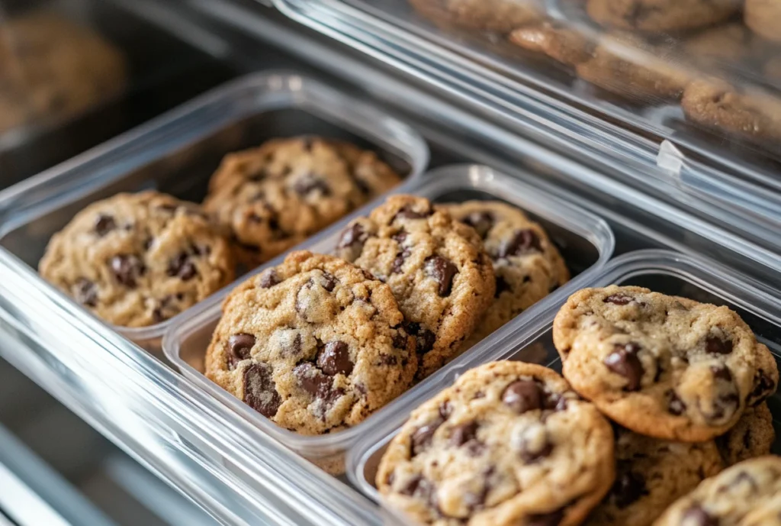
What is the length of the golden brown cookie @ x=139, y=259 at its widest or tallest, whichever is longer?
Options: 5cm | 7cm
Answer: 7cm
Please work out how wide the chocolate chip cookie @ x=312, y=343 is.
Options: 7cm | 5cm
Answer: 7cm
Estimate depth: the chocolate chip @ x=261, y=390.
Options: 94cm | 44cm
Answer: 44cm
